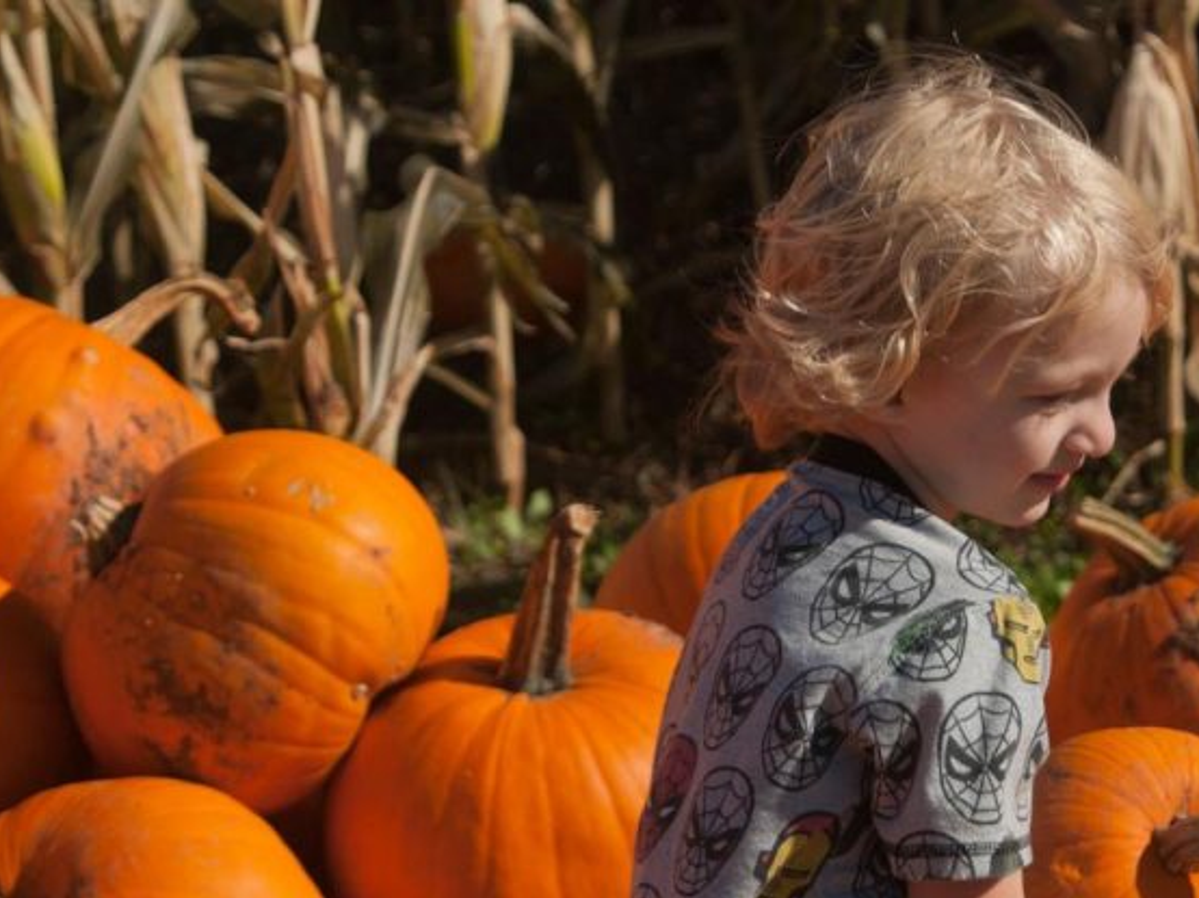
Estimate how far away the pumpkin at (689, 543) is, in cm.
390.6
